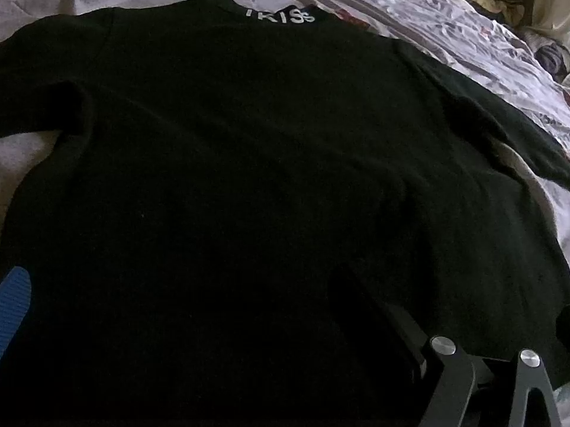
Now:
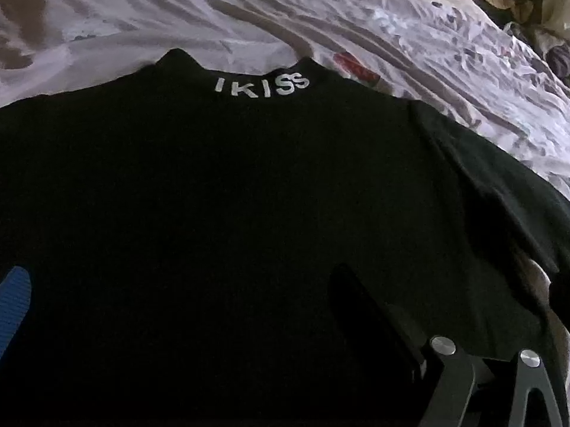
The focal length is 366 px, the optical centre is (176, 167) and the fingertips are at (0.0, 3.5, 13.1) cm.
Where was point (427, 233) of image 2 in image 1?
[414, 113]
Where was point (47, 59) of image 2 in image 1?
out of view
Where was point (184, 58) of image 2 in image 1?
out of view
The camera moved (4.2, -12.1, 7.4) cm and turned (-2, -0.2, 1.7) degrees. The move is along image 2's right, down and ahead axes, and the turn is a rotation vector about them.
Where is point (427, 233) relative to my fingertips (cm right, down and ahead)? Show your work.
In image 1: (414, 113)
Lens distortion: too large to triangulate
Depth by eye ≈ 21.8 cm
Right of the camera ≈ 18.4 cm
Down from the camera ≈ 4.9 cm
From the fingertips = (right, down, depth) - fingertips = (18.4, 4.9, 21.8) - (0.0, 3.5, 13.1) = (18.4, 1.4, 8.7) cm
Would closing now pinch that exact spot? no
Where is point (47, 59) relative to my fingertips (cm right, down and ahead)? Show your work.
In image 1: out of view, so can't triangulate
Depth by eye ≈ 31.3 cm
Right of the camera ≈ -11.9 cm
Down from the camera ≈ -10.0 cm
From the fingertips = (right, down, depth) - fingertips = (-11.9, -10.0, 31.3) - (0.0, 3.5, 13.1) = (-11.9, -13.5, 18.2) cm
Would closing now pinch that exact spot? no
